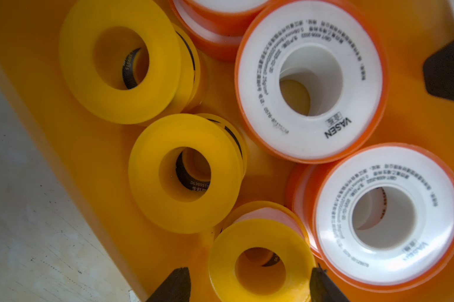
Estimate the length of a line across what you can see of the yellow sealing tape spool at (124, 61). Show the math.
Real size ~ 5.6 cm
Edges: (59, 61), (180, 61)
Size in the image = 180 - 59 = 121 px
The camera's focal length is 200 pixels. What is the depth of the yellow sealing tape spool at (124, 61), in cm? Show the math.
Distance from the camera = focal length * real size / size in the image = 200 * 5.6 / 121 = 9.3 cm
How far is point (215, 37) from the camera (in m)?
0.10
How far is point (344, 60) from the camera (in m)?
0.09
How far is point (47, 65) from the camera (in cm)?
9.2
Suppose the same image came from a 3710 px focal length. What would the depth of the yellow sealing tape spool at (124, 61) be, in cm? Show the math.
Distance from the camera = focal length * real size / size in the image = 3710 * 5.6 / 121 = 171.7 cm
